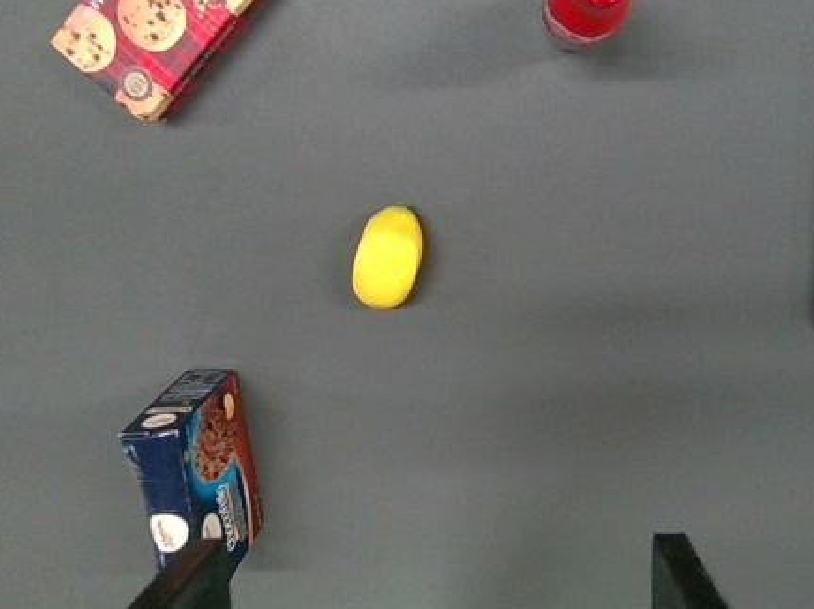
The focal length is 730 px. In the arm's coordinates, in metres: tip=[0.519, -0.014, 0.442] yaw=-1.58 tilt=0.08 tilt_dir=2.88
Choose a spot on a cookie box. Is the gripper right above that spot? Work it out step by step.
Cookie box: pixel (194, 471)
Going straight down, the gripper lands at: (480, 236)
Gap right in the picture: about -0.212 m
Gap up in the picture: about -0.157 m
Picture right, in the arm's axes = (cos(yaw), sin(yaw)) = (cos(-1.58), sin(-1.58)) = (-0.009, -1.000)
Picture up, in the arm's axes = (-sin(yaw), cos(yaw)) = (1.000, -0.009)
Move = gap right * picture right + gap up * picture up = -0.212 * (-0.009, -1.000) + (-0.157) * (1.000, -0.009) = (-0.155, 0.213) m
New position = tip + move = (0.519, -0.014) + (-0.155, 0.213) = (0.364, 0.199) m
Distance to move = sqrt((-0.155)^2 + 0.213^2) = 0.263 m
Lined up (within 0.02 m)? 0.263 >= 0.02, so no
